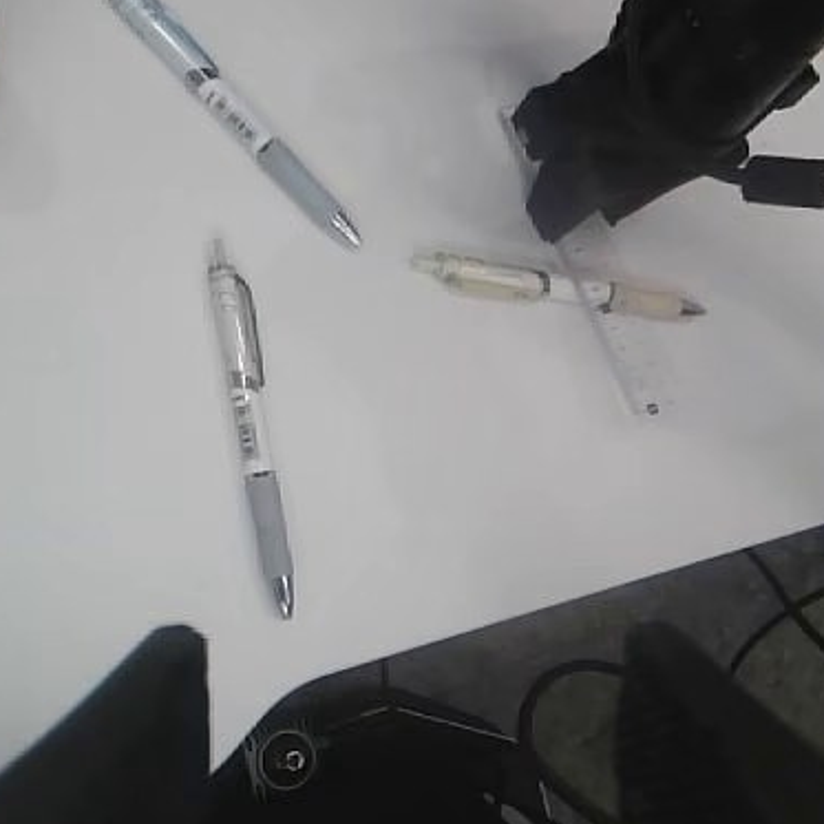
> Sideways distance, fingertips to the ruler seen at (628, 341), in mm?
right: 102
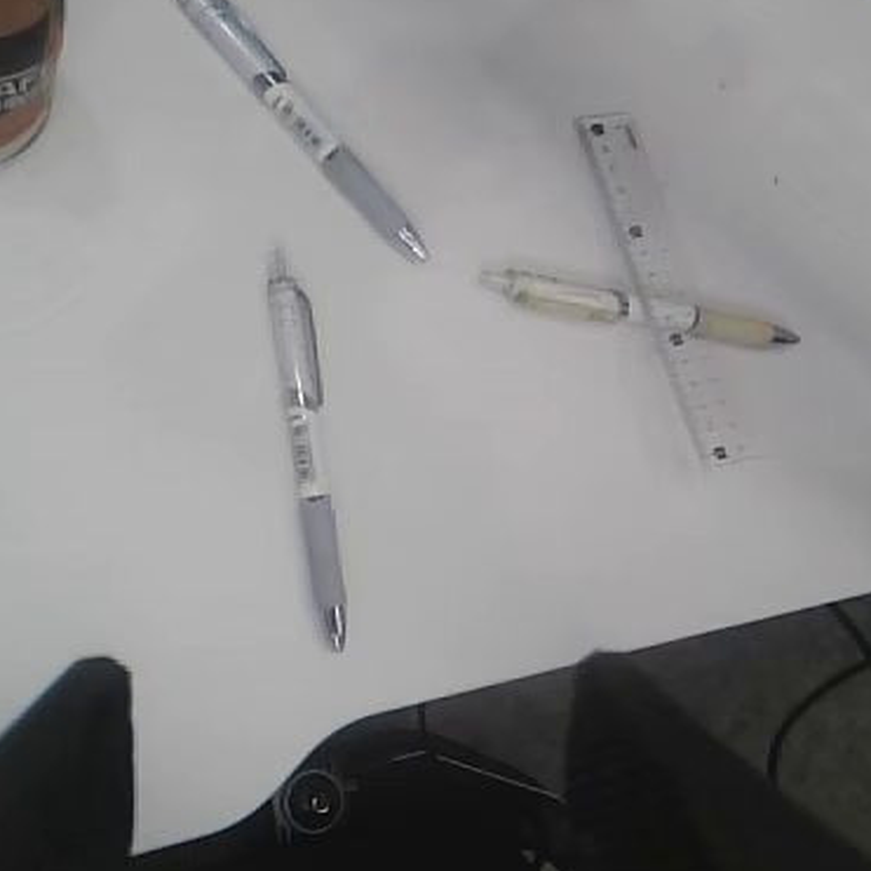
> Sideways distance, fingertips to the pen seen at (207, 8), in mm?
left: 53
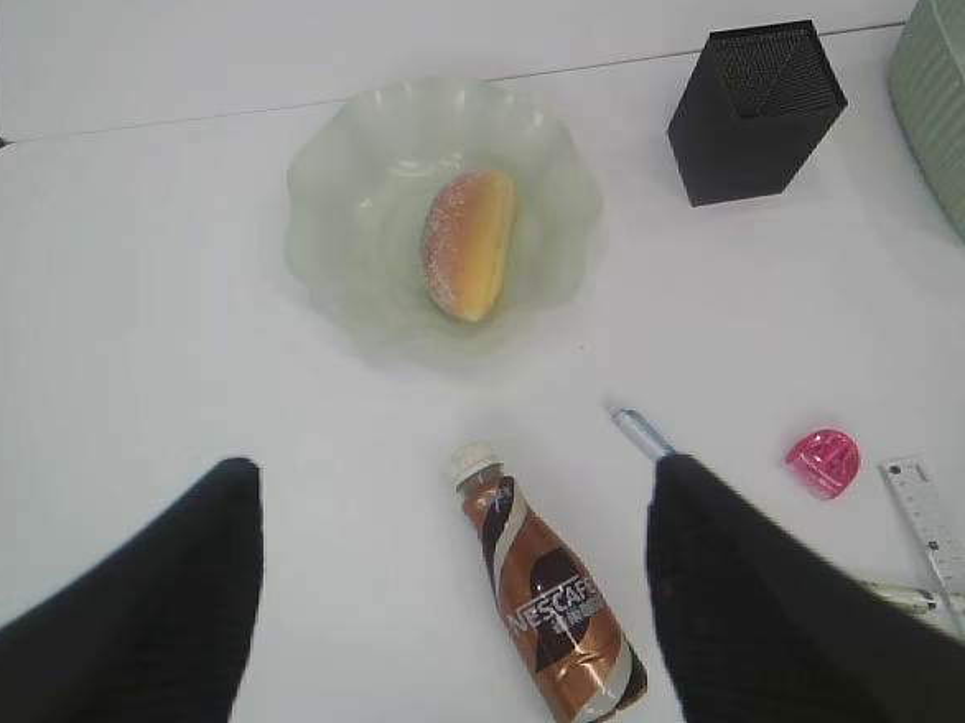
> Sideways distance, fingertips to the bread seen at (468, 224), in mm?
right: 14
